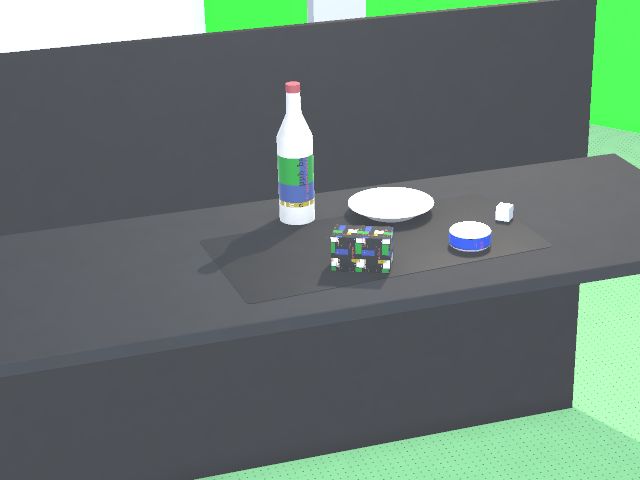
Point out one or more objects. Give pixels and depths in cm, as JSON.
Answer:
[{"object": "cube", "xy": [504, 212], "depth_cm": 272.7}, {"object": "can", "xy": [470, 236], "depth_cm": 257.8}]

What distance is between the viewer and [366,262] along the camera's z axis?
2506 mm

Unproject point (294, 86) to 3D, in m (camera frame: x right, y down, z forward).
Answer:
(-0.052, -0.316, 2.648)

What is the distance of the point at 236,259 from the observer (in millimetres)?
2587

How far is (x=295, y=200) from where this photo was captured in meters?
2.722

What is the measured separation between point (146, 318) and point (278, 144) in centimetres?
53.4

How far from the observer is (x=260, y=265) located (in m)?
2.558

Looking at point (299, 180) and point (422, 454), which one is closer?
point (299, 180)

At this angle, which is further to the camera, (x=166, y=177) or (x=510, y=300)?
(x=510, y=300)

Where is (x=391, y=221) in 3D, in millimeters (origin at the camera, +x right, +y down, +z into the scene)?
(152, -39, 2737)

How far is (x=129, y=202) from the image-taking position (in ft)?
9.691

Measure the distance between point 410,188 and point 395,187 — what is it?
0.112 feet

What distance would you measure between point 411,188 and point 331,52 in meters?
0.364

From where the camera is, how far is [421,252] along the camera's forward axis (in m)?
2.596

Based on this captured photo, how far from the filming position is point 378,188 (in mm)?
2866

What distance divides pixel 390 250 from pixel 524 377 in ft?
3.680

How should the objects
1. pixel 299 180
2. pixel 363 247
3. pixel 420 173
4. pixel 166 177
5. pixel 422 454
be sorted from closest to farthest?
1. pixel 363 247
2. pixel 299 180
3. pixel 166 177
4. pixel 420 173
5. pixel 422 454

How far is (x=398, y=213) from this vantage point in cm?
277.9
